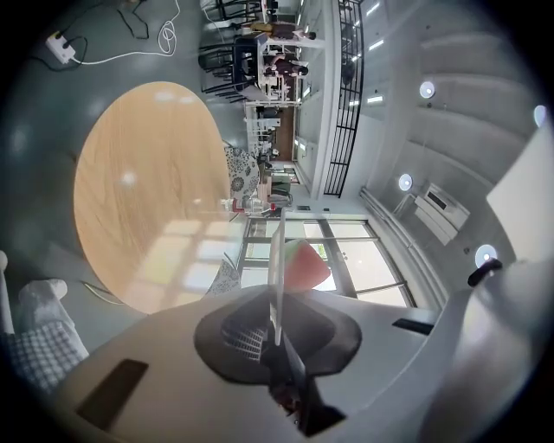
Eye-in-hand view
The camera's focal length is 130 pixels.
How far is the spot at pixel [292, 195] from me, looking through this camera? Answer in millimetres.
4204
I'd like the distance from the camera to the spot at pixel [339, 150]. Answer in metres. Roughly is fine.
3.69
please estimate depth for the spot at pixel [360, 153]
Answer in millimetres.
3635
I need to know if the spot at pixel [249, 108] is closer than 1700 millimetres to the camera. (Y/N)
N.
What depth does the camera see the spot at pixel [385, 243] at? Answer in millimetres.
3243
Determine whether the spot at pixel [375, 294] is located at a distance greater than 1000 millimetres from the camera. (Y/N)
Y.
